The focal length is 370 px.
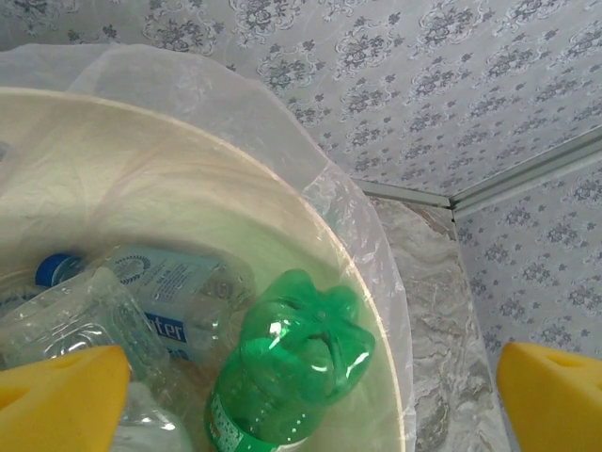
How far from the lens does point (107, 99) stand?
148mm

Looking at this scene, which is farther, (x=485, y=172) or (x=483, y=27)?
(x=485, y=172)

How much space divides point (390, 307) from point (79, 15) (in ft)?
1.148

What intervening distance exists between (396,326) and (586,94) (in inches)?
21.09

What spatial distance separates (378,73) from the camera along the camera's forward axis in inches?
16.87

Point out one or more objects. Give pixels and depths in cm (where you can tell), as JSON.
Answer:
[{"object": "clear blue-labelled bottle", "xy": [179, 300]}, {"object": "green bottle", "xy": [293, 366], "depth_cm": 15.6}]

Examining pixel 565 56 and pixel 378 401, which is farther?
pixel 565 56

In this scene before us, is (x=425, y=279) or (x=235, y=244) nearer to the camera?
(x=235, y=244)

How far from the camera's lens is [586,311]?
0.628 m

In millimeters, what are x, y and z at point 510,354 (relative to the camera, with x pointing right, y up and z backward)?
(49, -30, -87)

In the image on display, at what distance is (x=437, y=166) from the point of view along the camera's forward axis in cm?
68.0

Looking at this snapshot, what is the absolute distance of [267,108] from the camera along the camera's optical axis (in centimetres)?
16.7

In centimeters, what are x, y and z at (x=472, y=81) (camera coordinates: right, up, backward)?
(21.0, 18.2, -46.0)

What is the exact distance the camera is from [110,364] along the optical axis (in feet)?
0.285

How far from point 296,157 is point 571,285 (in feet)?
2.257

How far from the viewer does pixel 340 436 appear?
0.202 metres

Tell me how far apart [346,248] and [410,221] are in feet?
1.780

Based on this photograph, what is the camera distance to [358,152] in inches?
23.41
